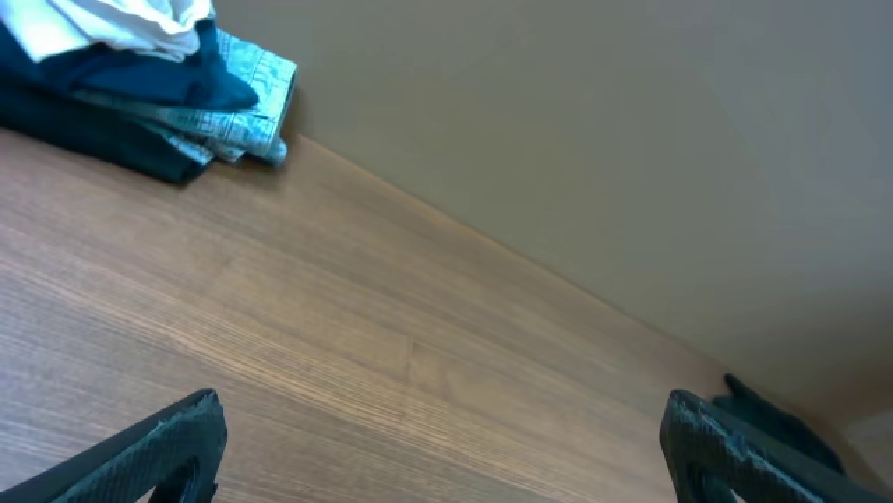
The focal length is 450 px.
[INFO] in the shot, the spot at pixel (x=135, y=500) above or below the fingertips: below
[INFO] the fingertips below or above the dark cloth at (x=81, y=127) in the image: below
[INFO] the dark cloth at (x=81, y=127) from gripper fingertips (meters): 0.393
